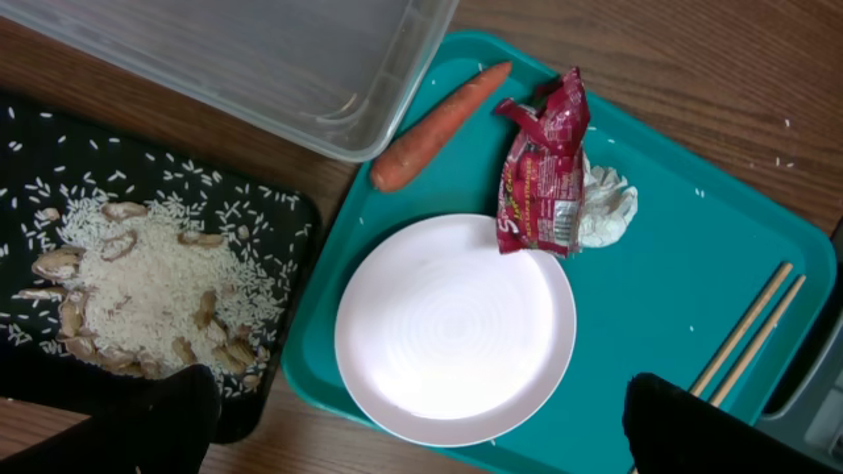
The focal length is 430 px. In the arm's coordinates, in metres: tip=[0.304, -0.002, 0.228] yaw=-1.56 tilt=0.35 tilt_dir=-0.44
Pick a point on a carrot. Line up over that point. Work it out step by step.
Carrot: at (408, 156)
Going straight down, the gripper lands at: (372, 238)
Gap right in the picture ~ 0.024 m
Gap up in the picture ~ 0.061 m
Picture right, in the arm's axes = (cos(yaw), sin(yaw)) = (cos(-1.56), sin(-1.56)) = (0.011, -1.000)
Picture up, in the arm's axes = (-sin(yaw), cos(yaw)) = (1.000, 0.011)
Move = gap right * picture right + gap up * picture up = 0.024 * (0.011, -1.000) + 0.061 * (1.000, 0.011) = (0.061, -0.023) m
Goal = tip + move = (0.304, -0.002) + (0.061, -0.023) = (0.365, -0.025) m
Length of the move = sqrt(0.061**2 + (-0.023)**2) = 0.065 m
Already lined up (within 0.02 m)? 0.065 >= 0.02, so no
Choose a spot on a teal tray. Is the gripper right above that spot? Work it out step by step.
Teal tray: at (668, 285)
Going straight down, the gripper lands at: (372, 238)
Gap right in the picture ~ 0.255 m
Gap up in the picture ~ -0.045 m
Picture right, in the arm's axes = (cos(yaw), sin(yaw)) = (cos(-1.56), sin(-1.56)) = (0.011, -1.000)
Picture up, in the arm's axes = (-sin(yaw), cos(yaw)) = (1.000, 0.011)
Move = gap right * picture right + gap up * picture up = 0.255 * (0.011, -1.000) + (-0.045) * (1.000, 0.011) = (-0.042, -0.255) m
Goal = tip + move = (0.304, -0.002) + (-0.042, -0.255) = (0.262, -0.257) m
Length of the move = sqrt((-0.042)**2 + (-0.255)**2) = 0.258 m
Lined up (within 0.02 m)? 0.258 >= 0.02, so no
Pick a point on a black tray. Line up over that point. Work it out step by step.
Black tray: at (45, 379)
Going straight down, the gripper lands at: (372, 238)
Gap right in the picture ~ -0.233 m
Gap up in the picture ~ -0.097 m
Picture right, in the arm's axes = (cos(yaw), sin(yaw)) = (cos(-1.56), sin(-1.56)) = (0.011, -1.000)
Picture up, in the arm's axes = (-sin(yaw), cos(yaw)) = (1.000, 0.011)
Move = gap right * picture right + gap up * picture up = -0.233 * (0.011, -1.000) + (-0.097) * (1.000, 0.011) = (-0.100, 0.232) m
Goal = tip + move = (0.304, -0.002) + (-0.100, 0.232) = (0.204, 0.230) m
Length of the move = sqrt((-0.100)**2 + 0.232**2) = 0.253 m
Already lined up (within 0.02 m)? 0.253 >= 0.02, so no
